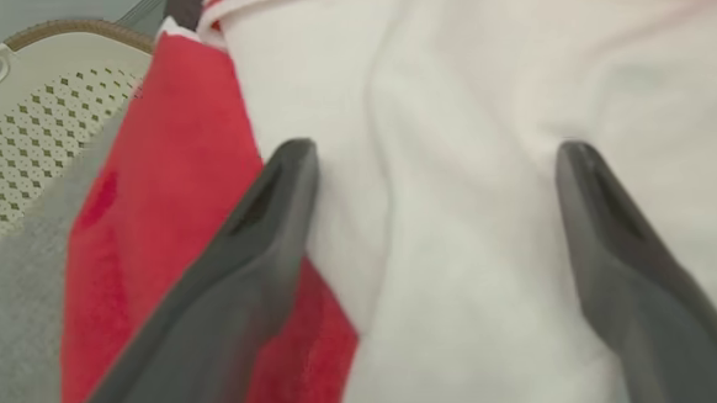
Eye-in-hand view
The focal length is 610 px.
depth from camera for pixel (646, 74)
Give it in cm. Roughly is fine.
around 9 cm
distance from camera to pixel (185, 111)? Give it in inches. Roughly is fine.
around 5 in
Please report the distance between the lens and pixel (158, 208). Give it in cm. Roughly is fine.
around 11 cm
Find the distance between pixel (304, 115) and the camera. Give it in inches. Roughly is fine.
around 4 in
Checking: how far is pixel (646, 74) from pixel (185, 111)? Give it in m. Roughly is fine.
around 0.08 m
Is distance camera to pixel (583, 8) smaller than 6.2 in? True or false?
true
